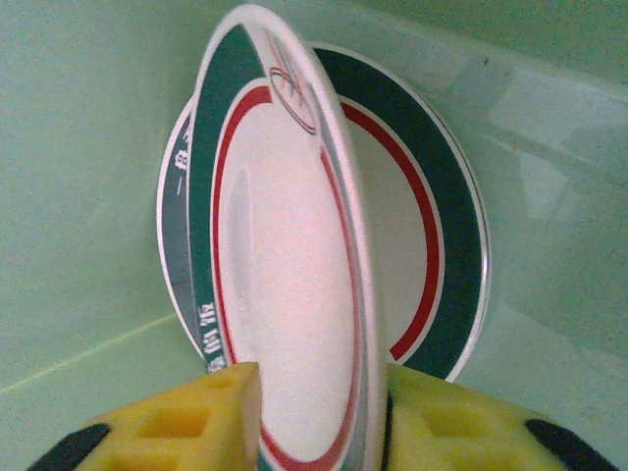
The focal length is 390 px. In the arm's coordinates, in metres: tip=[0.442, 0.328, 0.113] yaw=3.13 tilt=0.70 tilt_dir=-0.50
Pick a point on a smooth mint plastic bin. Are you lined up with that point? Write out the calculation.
Smooth mint plastic bin: at (526, 80)
Spot straight below the gripper: (428, 300)
Offset right in the image ≈ 0.028 m
Offset up in the image ≈ 0.082 m
Image right, in the arm's axes = (cos(yaw), sin(yaw)) = (cos(3.13), sin(3.13)) = (-1.000, 0.012)
Image up, in the arm's axes = (-sin(yaw), cos(yaw)) = (-0.012, -1.000)
Move = offset right × image right + offset up × image up = 0.028 × (-1.000, 0.012) + 0.082 × (-0.012, -1.000) = (-0.029, -0.082) m
New position = tip + move = (0.442, 0.328) + (-0.029, -0.082) = (0.413, 0.246) m
Length of the move = √((-0.029)² + (-0.082)²) = 0.087 m
Lined up (within 0.02 m)? 0.087 ≥ 0.02, so no
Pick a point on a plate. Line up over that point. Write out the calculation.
Plate: at (269, 137)
Spot straight below the gripper: (428, 300)
Offset right in the image ≈ -0.032 m
Offset up in the image ≈ 0.061 m
Image right, in the arm's axes = (cos(yaw), sin(yaw)) = (cos(3.13), sin(3.13)) = (-1.000, 0.012)
Image up, in the arm's axes = (-sin(yaw), cos(yaw)) = (-0.012, -1.000)
Move = offset right × image right + offset up × image up = -0.032 × (-1.000, 0.012) + 0.061 × (-0.012, -1.000) = (0.031, -0.061) m
New position = tip + move = (0.442, 0.328) + (0.031, -0.061) = (0.473, 0.267) m
Length of the move = √(0.031² + (-0.061)²) = 0.068 m
Lined up already (within 0.02 m)? 0.068 ≥ 0.02, so no
